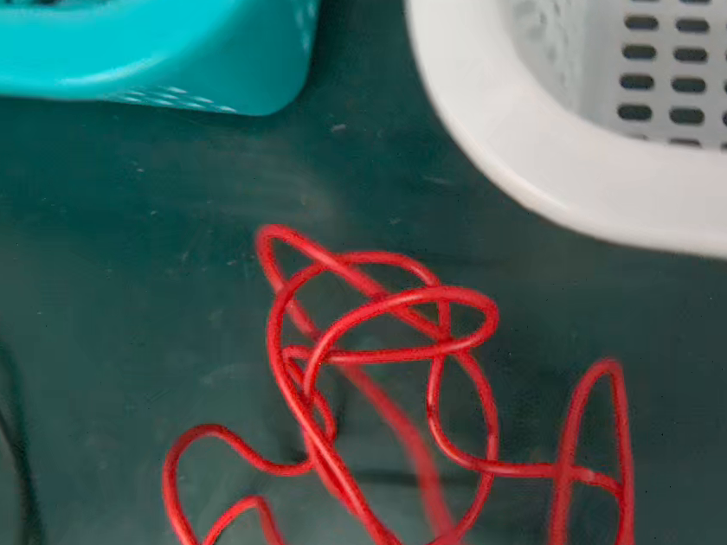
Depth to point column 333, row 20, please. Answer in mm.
around 204 millimeters

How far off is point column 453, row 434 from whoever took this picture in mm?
around 175 millimeters

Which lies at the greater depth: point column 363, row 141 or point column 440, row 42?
point column 363, row 141

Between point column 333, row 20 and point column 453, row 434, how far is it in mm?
around 136 millimeters

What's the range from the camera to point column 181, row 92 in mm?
around 162 millimeters

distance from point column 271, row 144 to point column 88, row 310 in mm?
around 79 millimeters

